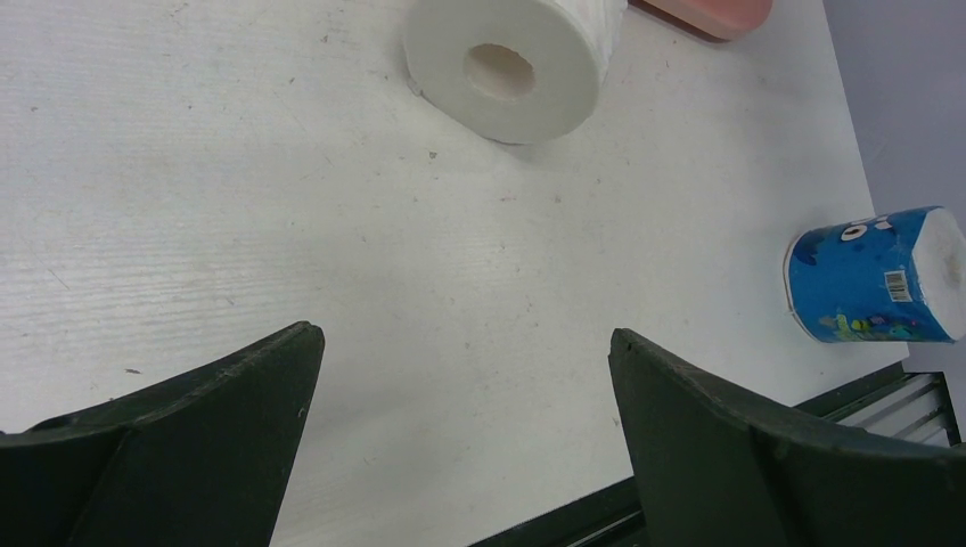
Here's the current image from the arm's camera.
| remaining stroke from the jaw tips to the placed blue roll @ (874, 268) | 17.9 centimeters. |
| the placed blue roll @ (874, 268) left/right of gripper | Right. |
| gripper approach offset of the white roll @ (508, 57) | 17.1 centimeters. |
